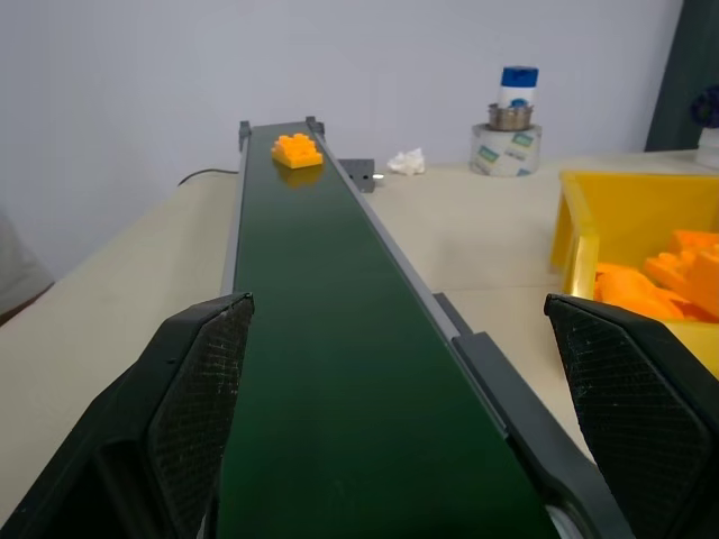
### Tell me the distance between the point at (658, 438) and the block @ (297, 148).
a: 42.0 centimeters
b: 59.4 centimeters
c: 84.1 centimeters
a

### How far apart are the point at (322, 204) and the point at (103, 316) in real space, point to point?
a: 18.7 centimeters
b: 82.9 centimeters
c: 39.4 centimeters
a

### Please report the distance between the lens and the block @ (297, 148).
a: 44.6 centimeters
b: 29.7 centimeters
c: 13.3 centimeters
d: 19.9 centimeters
a

### How far away does the point at (661, 370) sit from the point where this was shot?
a: 4.6 centimeters
b: 6.7 centimeters
b

